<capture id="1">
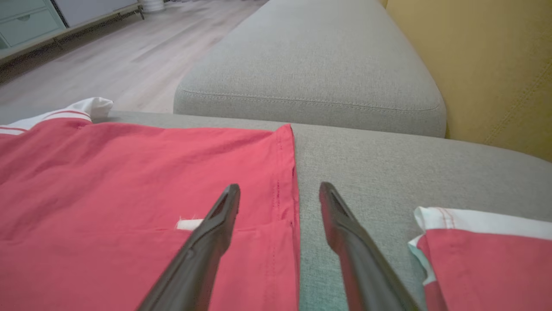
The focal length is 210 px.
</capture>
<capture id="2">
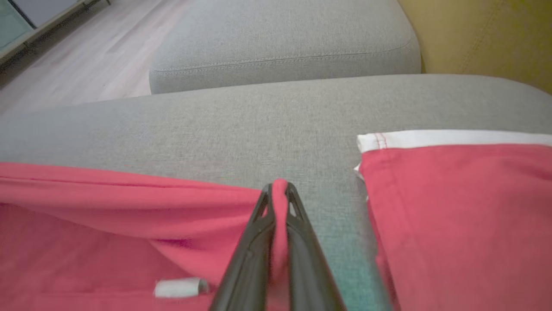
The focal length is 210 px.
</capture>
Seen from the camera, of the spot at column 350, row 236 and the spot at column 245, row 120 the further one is the spot at column 245, row 120.
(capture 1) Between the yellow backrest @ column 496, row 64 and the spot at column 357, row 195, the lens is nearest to the spot at column 357, row 195.
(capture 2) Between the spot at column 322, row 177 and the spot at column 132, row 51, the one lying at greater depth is the spot at column 132, row 51.
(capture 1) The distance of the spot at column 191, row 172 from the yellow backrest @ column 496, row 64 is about 463 mm.
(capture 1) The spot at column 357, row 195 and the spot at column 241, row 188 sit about 99 mm from each other.
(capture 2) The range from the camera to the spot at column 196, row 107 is 262 mm.
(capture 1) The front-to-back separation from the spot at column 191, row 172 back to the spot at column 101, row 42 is 1613 mm.
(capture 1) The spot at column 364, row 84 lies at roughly 377 mm from the camera.
